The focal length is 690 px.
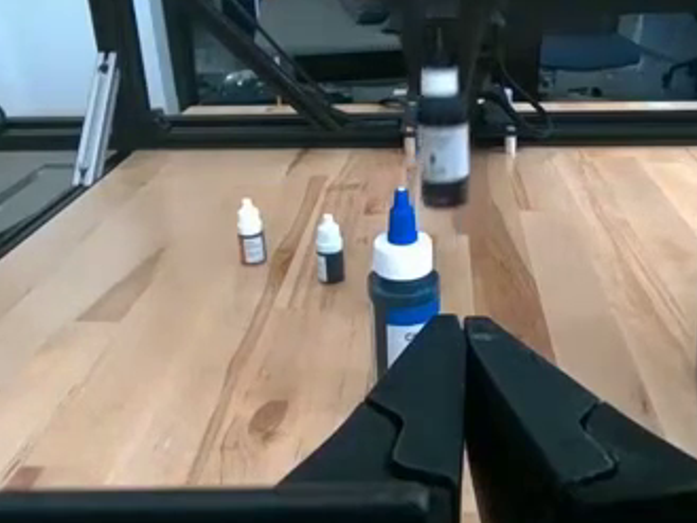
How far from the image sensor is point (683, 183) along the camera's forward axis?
61.2 centimetres

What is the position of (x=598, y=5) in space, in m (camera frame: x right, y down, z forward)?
(0.378, -0.388, 0.993)

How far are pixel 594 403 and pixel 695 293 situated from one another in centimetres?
42.3

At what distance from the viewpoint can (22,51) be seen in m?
3.49

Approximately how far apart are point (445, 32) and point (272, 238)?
0.22 meters

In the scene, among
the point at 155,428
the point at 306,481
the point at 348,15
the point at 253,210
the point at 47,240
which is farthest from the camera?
the point at 348,15

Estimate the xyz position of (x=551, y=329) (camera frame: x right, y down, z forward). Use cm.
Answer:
(12.6, 4.1, 41.8)

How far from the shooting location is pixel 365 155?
2.401 ft

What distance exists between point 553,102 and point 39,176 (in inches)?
23.01

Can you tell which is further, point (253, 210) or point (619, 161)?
point (619, 161)

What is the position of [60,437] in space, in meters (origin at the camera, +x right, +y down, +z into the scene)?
(-0.144, 0.088, 0.360)

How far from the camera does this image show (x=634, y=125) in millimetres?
737

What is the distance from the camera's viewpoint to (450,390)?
7.7 centimetres

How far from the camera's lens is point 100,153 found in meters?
0.71

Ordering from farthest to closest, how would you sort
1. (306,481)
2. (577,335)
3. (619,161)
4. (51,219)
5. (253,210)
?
(619,161)
(51,219)
(253,210)
(577,335)
(306,481)

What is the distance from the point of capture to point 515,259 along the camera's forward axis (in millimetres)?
500

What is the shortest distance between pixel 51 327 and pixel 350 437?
432mm

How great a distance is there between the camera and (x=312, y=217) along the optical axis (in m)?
0.59

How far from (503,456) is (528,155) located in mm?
664

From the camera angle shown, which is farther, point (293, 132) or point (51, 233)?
point (293, 132)

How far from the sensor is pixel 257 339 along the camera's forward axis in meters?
0.43

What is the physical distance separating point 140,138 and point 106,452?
50.1 centimetres

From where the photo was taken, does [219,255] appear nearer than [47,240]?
Yes
